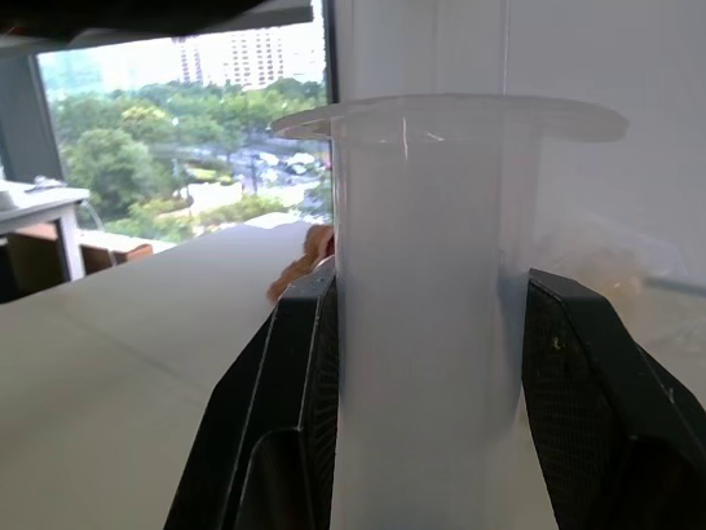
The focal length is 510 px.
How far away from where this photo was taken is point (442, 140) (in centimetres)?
7.8

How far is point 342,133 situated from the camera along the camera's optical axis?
0.270 feet

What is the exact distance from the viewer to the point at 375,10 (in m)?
0.082

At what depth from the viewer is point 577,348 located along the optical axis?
0.223 feet

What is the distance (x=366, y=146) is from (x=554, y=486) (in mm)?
57

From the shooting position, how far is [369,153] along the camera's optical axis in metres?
0.081

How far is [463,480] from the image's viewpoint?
91mm

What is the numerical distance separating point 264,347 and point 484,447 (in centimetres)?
4.4

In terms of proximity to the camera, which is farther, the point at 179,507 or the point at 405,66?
the point at 405,66

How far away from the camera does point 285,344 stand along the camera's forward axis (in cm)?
7.2

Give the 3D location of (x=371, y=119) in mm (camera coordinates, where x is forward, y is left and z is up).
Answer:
(79, -3, 23)

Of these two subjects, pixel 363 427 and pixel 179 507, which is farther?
pixel 363 427

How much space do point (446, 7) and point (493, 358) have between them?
57mm

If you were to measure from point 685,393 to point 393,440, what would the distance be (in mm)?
46

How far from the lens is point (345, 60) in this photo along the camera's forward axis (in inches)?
3.24

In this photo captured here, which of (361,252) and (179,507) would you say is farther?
(361,252)

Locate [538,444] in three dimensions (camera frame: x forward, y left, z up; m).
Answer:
(0.078, -0.028, -0.027)

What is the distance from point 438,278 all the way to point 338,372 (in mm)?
24

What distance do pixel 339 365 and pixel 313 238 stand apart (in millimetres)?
426

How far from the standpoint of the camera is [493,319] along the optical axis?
8.5 cm

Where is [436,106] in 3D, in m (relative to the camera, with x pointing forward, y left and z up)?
(0.077, -0.013, 0.024)
